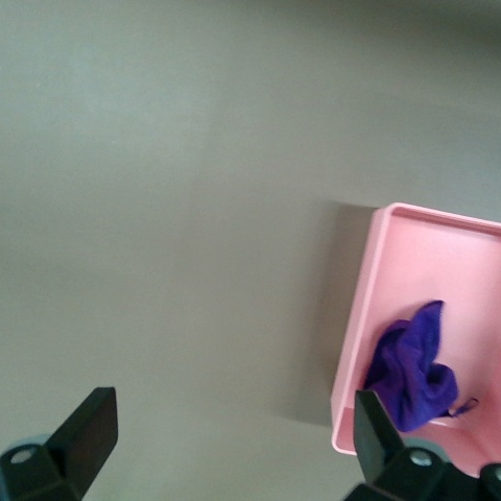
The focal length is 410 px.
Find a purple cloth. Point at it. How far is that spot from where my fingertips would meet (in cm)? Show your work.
Where the fingertips would meet: pixel (239, 399), depth ≈ 16.4 cm
Purple cloth: pixel (415, 388), depth ≈ 50.5 cm
Ahead = object depth - fingertip depth = 50.5 - 16.4 = 34.1 cm
Right of the fingertips ≈ 19.8 cm
Down from the fingertips ≈ 11.2 cm
Straight-line distance = √(ahead² + right² + down²) = √(34.1² + 19.8² + 11.2²) = 41.0 cm
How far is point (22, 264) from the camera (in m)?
0.59
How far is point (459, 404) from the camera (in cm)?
59.3
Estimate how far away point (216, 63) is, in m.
0.54
